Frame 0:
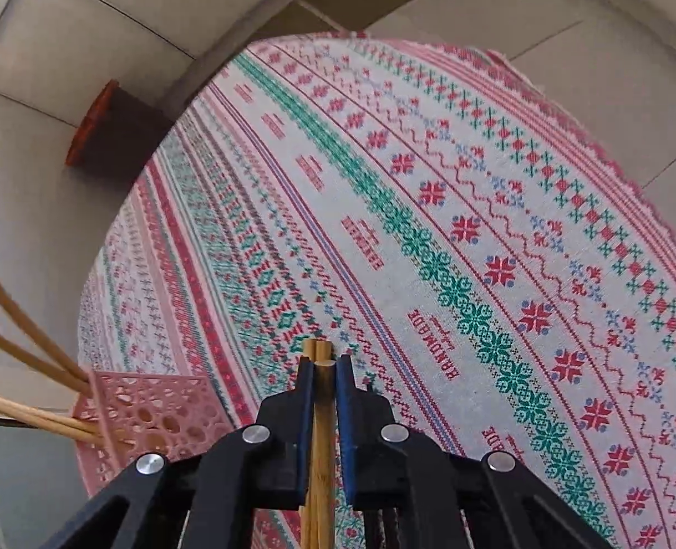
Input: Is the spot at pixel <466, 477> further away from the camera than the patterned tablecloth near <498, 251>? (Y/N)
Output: N
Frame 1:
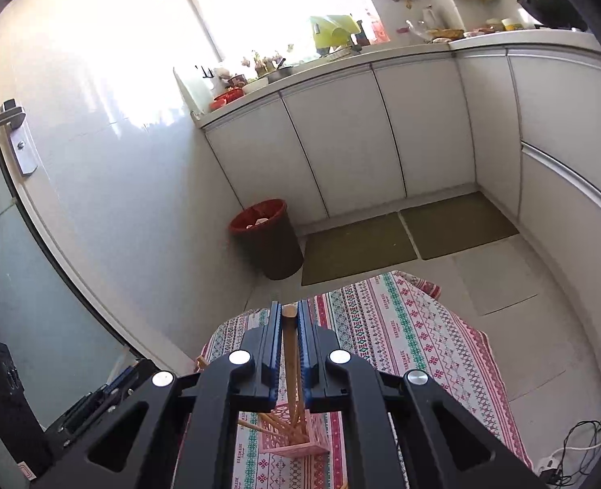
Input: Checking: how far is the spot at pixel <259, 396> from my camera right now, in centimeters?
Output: 6.6 cm
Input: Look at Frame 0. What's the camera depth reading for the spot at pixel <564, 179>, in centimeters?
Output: 14.6 cm
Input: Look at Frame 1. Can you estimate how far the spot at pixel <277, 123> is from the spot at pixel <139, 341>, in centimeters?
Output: 95.6 cm
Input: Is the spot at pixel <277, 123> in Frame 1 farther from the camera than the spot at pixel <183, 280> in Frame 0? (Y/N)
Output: Y
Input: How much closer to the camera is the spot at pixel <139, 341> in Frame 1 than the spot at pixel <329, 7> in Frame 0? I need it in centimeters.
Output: 30.3 cm
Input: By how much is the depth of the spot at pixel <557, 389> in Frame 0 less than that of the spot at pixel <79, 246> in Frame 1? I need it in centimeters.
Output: 19.7 cm
